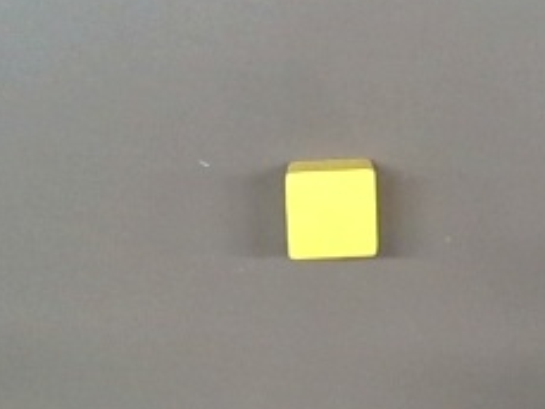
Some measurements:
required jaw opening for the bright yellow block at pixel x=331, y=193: 0.050 m
